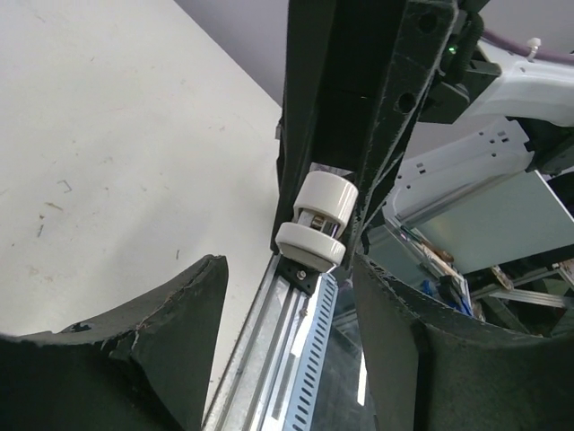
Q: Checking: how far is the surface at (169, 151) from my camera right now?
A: 46.7 centimeters.
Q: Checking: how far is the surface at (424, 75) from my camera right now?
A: 15.4 centimeters.
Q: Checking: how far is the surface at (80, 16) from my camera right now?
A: 47.4 centimeters.
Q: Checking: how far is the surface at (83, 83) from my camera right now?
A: 42.5 centimeters.
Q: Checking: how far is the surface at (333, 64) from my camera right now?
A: 17.9 centimeters.
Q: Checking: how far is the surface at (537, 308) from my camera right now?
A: 290.4 centimeters.
